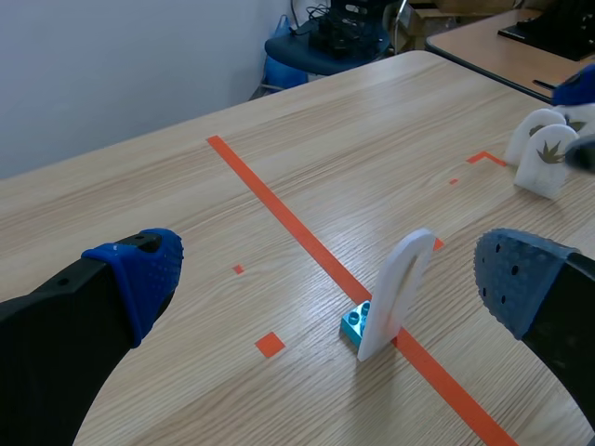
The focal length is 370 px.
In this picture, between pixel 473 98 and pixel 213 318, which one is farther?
pixel 473 98

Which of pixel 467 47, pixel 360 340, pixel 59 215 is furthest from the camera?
pixel 467 47

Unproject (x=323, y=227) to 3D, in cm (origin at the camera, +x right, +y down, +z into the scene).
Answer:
(2.7, -0.4, 42.5)

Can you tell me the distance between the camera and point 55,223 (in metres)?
0.417

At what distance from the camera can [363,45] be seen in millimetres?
1514

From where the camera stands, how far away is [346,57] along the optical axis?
4.907 feet

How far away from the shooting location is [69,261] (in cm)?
38.2

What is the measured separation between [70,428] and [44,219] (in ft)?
1.426

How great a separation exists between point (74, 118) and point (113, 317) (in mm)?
1008

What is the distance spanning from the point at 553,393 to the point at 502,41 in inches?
32.14

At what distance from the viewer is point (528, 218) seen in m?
0.444

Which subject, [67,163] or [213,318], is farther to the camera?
[67,163]

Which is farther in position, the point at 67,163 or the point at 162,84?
the point at 162,84

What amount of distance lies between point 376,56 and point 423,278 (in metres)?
1.400

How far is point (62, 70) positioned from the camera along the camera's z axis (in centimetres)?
83.7

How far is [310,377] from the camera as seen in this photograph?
0.307m

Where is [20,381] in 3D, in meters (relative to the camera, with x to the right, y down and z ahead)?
(-0.047, 0.026, 0.061)

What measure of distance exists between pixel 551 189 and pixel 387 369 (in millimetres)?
343

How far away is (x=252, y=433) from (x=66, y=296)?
25.2 cm

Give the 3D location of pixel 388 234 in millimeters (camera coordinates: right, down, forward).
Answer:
(100, 5, 420)

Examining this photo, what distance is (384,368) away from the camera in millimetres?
314

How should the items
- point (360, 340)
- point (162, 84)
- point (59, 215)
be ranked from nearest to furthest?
point (360, 340)
point (59, 215)
point (162, 84)

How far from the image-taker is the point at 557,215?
0.450 m
